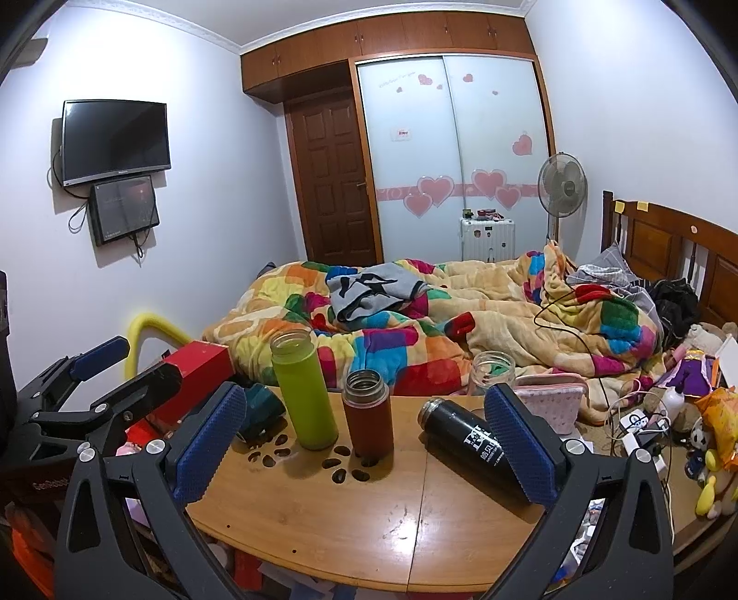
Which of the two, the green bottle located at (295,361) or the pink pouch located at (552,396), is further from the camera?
the pink pouch
